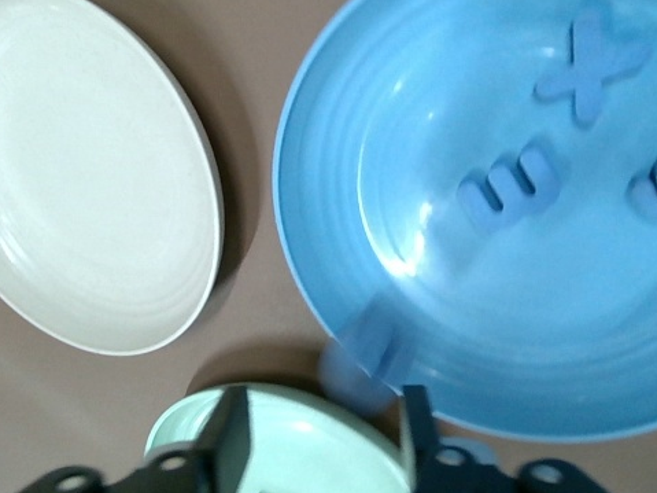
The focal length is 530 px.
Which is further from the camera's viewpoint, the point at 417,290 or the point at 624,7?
the point at 417,290

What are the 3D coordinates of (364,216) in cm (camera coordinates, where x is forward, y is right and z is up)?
(22.9, 1.6, 1.3)

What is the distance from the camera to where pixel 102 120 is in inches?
10.76

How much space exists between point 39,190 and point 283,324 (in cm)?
16.4

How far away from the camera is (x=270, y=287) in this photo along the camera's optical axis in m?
0.281

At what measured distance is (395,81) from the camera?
7.89 inches

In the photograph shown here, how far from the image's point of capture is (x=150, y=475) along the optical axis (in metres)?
0.116

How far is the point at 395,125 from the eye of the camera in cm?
20.9

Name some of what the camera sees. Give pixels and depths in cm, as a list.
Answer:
- blurred blue letter (368, 350): 23.8 cm

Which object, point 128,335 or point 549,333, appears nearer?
point 549,333

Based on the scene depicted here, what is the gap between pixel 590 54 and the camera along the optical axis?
0.169 meters

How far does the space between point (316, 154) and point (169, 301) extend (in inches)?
5.14

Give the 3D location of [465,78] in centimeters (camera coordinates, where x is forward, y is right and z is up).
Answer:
(19.3, 5.1, 6.3)

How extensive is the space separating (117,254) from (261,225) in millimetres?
96

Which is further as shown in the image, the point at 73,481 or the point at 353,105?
the point at 353,105

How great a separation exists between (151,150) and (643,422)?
0.247 metres

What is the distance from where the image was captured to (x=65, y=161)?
297 mm

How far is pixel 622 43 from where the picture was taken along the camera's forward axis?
167 mm
